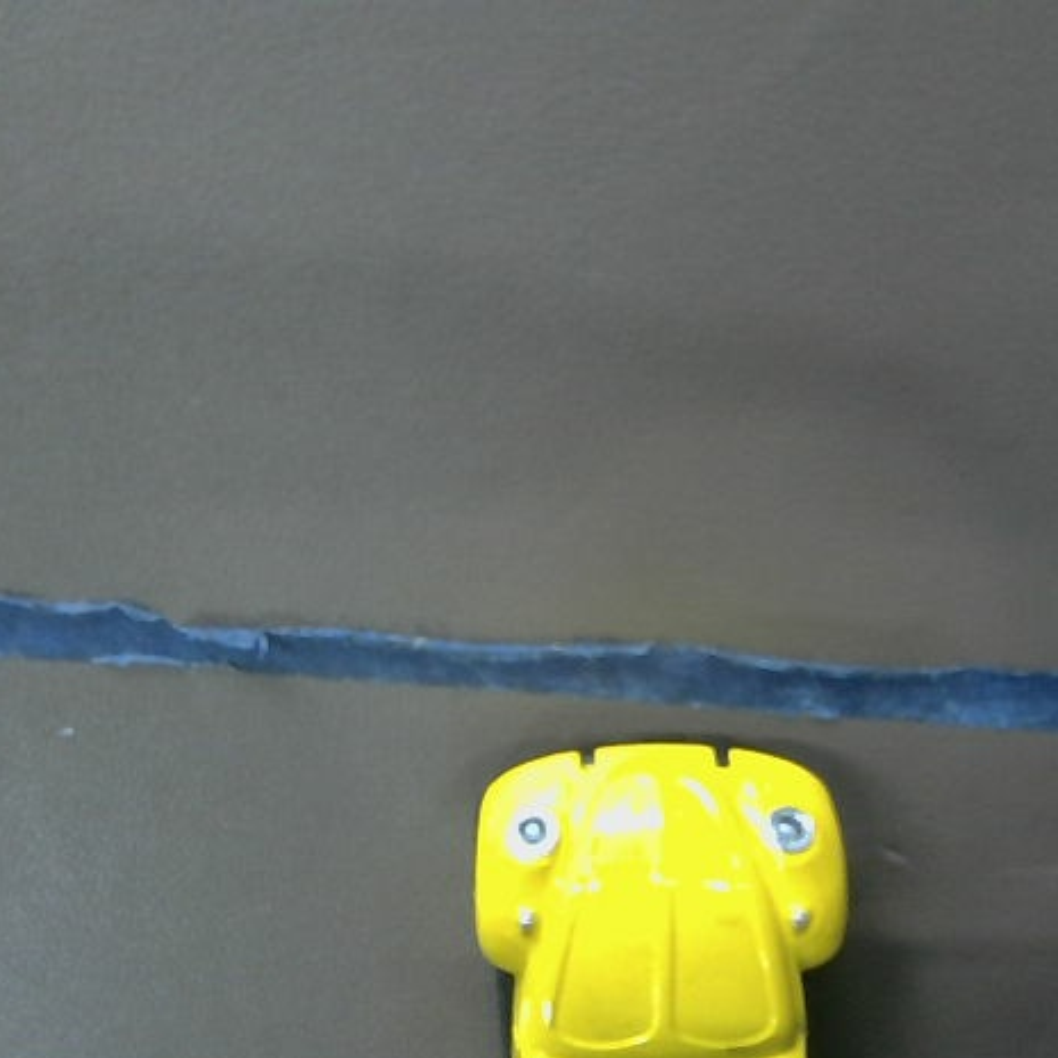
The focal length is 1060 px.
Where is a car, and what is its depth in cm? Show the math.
Pixel: (663, 881)
Endpoints: (476, 916), (845, 916)
Span in pixels = 845 − 476 = 369 px
Actual span ≈ 4.6 cm
Depth = focal length × actual span ÷ span in pixels = 1060 × 4.6 ÷ 369 = 13.2 cm
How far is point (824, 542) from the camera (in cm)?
13.2
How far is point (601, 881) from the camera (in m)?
0.130
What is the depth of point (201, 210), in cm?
11.5
